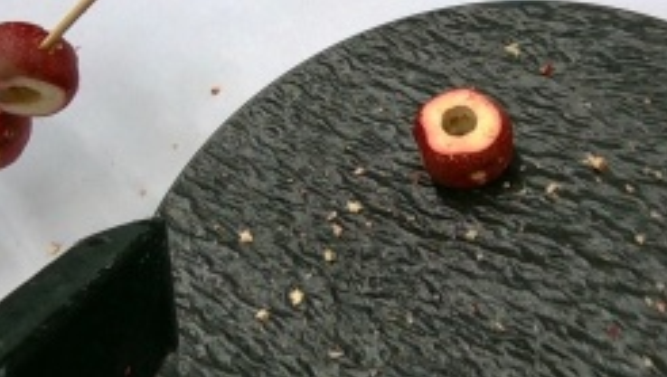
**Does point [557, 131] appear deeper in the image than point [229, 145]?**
Nope

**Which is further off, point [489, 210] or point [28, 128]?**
point [28, 128]

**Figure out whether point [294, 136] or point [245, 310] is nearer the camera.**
point [245, 310]

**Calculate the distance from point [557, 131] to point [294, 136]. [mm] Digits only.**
90

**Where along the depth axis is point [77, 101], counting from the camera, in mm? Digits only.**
301

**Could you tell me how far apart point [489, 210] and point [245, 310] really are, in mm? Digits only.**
81

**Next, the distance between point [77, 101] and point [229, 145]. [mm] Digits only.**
126

